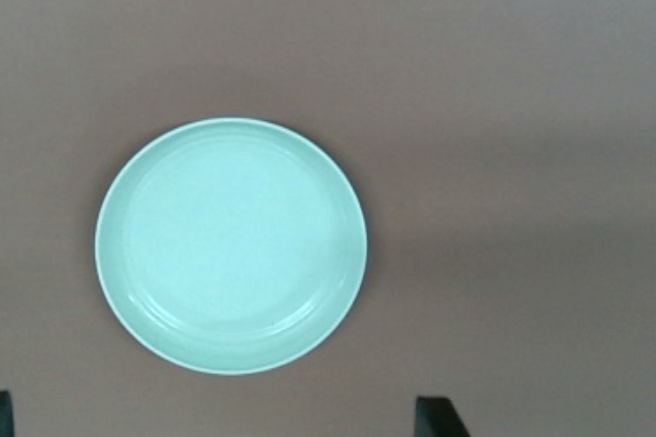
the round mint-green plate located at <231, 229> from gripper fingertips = 35 centimetres.
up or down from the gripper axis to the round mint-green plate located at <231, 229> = Down.
